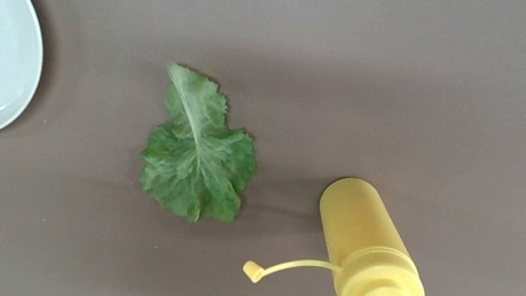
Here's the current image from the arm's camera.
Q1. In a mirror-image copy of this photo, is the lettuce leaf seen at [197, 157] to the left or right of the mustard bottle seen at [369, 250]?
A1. right

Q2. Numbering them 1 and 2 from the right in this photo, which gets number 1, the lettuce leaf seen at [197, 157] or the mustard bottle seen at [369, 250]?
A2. the mustard bottle

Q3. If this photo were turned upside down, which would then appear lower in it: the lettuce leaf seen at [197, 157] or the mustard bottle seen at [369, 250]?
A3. the lettuce leaf

